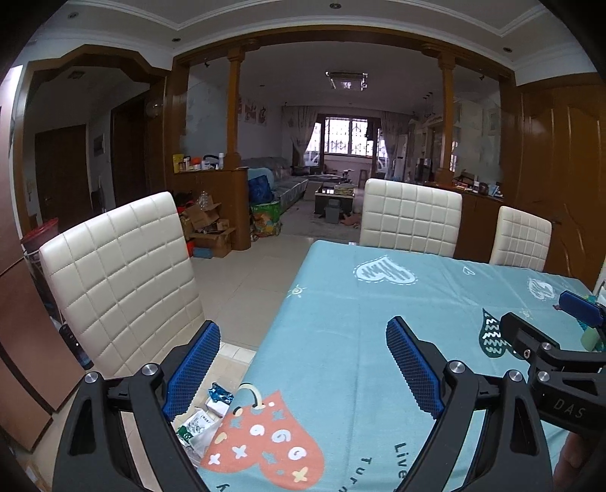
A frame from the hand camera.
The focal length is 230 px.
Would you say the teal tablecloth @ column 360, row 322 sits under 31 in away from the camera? yes
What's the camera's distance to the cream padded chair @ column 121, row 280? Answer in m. Roughly 0.399 m from the viewpoint.
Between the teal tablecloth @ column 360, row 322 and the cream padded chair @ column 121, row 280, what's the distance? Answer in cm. Just about 51.0 cm.
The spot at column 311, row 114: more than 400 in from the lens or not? no
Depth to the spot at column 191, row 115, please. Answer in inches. 84.3 in or so.
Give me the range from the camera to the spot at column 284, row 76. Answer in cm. It's 317.0 cm away.
